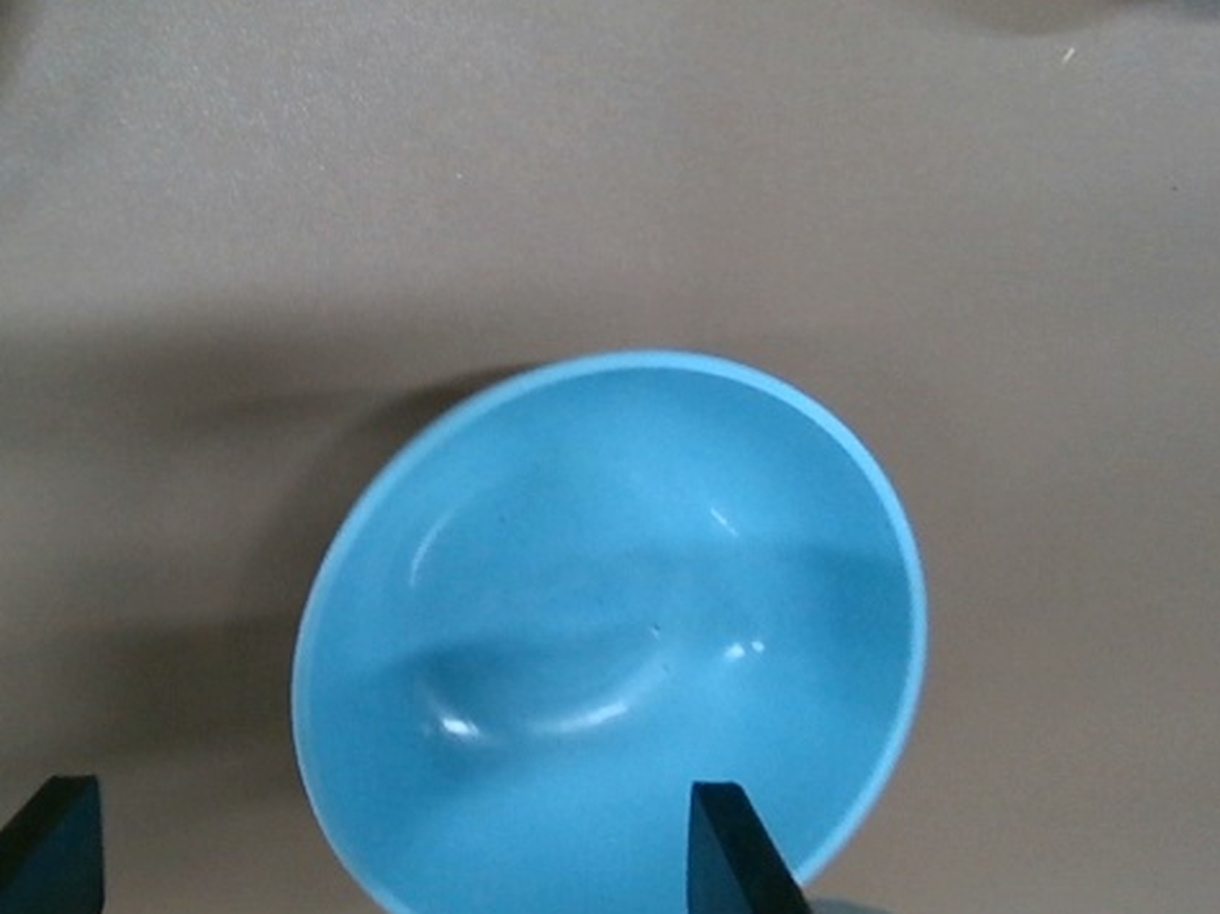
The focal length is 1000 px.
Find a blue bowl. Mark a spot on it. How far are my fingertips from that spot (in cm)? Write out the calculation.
Where the fingertips would meet: pixel (400, 803), depth ≈ 16.4 cm
Blue bowl: pixel (627, 584), depth ≈ 23.6 cm
Ahead = object depth - fingertip depth = 23.6 - 16.4 = 7.2 cm
Right of the fingertips ≈ 4.9 cm
Down from the fingertips ≈ -2.5 cm
Straight-line distance = √(ahead² + right² + down²) = √(7.2² + 4.9² + (-2.5)²) = 9.1 cm
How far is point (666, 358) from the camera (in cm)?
18.9
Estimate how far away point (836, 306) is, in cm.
25.5
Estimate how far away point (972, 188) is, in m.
0.256
